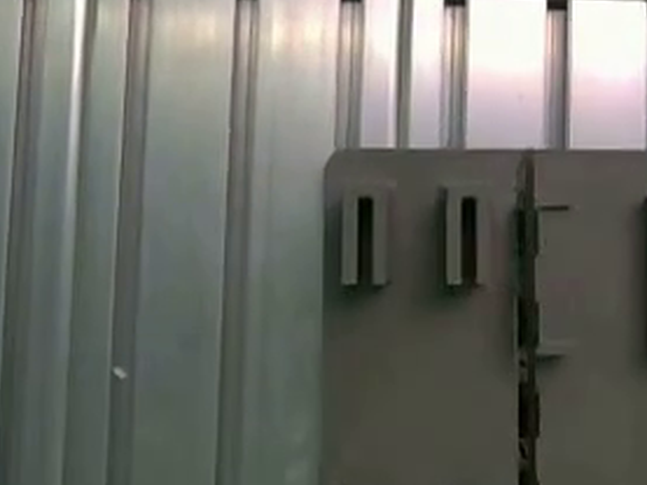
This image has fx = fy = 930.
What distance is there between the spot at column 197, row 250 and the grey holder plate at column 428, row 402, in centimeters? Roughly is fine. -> 10
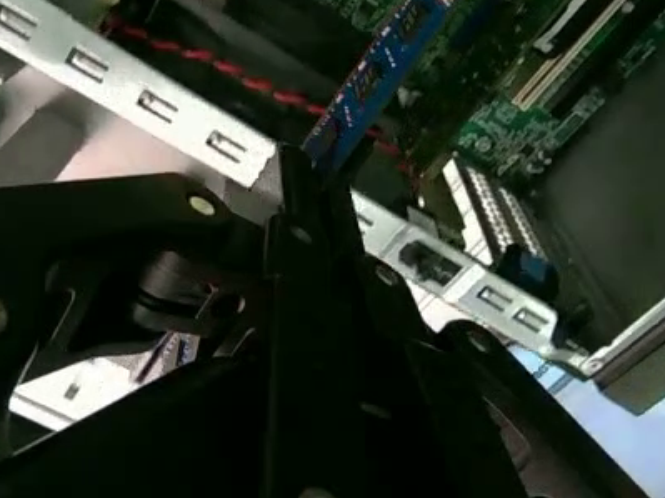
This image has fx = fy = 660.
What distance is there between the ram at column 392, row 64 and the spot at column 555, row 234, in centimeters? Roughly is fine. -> 21
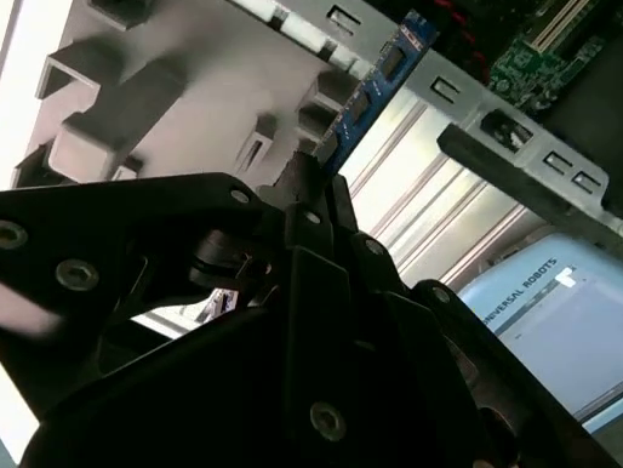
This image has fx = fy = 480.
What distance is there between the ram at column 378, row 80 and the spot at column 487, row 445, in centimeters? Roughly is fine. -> 11
